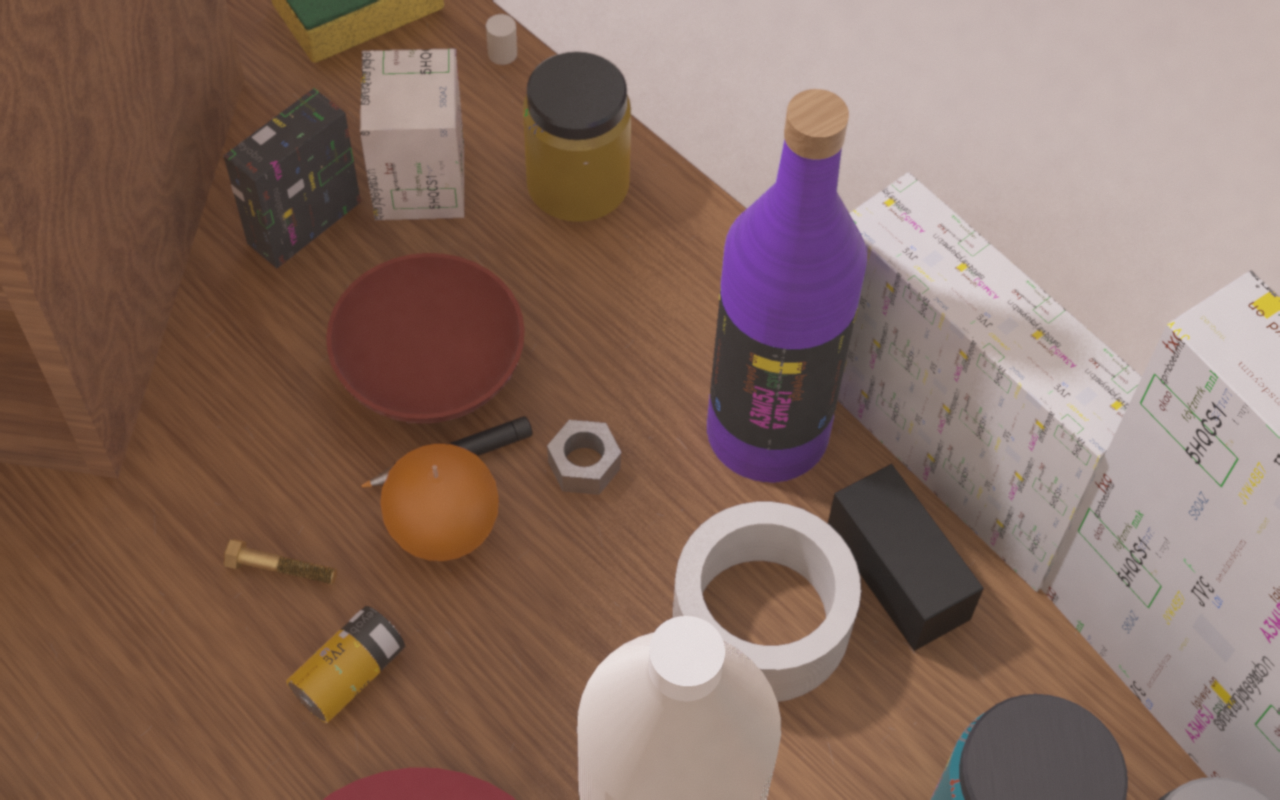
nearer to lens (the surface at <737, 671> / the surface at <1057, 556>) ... The surface at <737, 671>.
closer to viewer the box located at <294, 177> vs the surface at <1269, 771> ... The surface at <1269, 771>.
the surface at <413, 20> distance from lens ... 1.319 m.
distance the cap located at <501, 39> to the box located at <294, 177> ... 0.202 m.
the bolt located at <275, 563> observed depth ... 1.088 m.
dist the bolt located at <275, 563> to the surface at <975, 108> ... 1.283 m.
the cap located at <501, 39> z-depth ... 1.281 m.
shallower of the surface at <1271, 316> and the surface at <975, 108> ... The surface at <1271, 316>.
